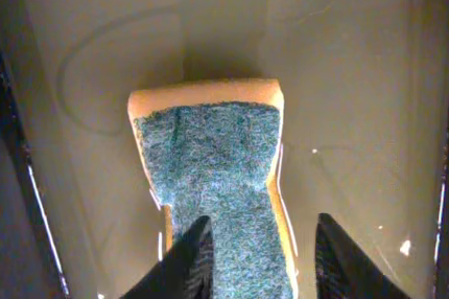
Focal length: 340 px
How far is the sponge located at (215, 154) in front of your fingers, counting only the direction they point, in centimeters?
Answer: Estimated 2.5 centimeters.
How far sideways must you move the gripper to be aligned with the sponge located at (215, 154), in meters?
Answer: Maybe 0.016 meters to the left.
